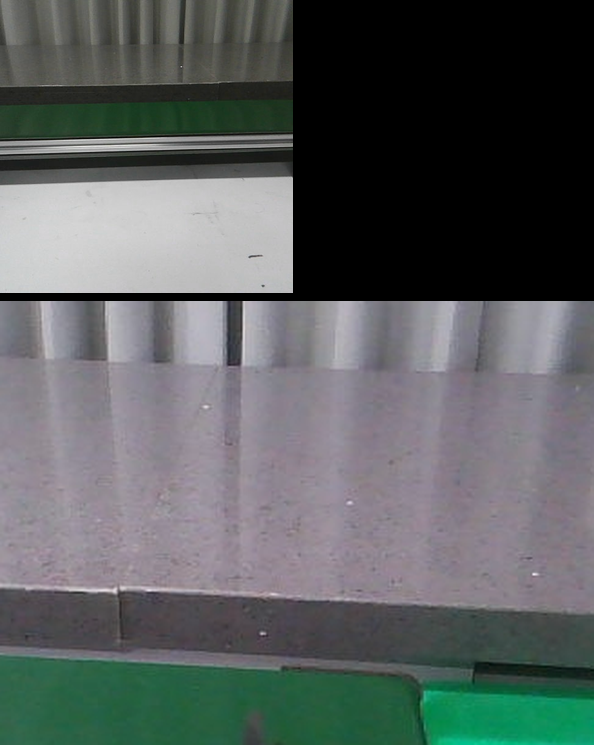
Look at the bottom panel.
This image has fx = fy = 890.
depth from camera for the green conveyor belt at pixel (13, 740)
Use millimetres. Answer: It's roughly 436 millimetres from the lens.
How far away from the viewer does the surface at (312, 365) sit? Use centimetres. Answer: It's roughly 115.5 centimetres from the lens.
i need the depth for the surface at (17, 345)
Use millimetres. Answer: It's about 1159 millimetres away.
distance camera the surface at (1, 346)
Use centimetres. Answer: I'd estimate 115.0 centimetres.
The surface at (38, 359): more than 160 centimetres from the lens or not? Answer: nope
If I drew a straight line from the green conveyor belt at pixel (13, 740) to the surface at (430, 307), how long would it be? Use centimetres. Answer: Roughly 84.3 centimetres.
